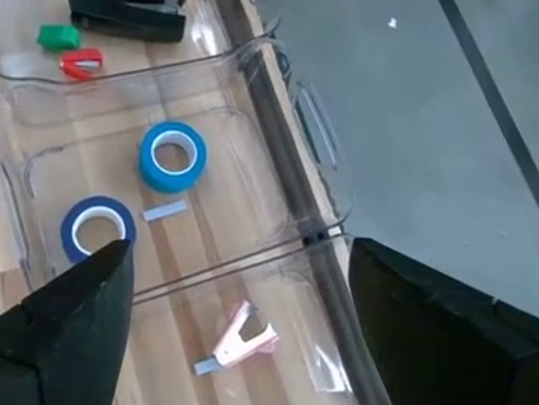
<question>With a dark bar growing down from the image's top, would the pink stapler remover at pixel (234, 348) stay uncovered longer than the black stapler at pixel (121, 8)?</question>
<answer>Yes.</answer>
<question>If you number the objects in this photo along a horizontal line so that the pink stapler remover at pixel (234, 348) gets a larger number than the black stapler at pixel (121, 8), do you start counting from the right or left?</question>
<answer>Left.</answer>
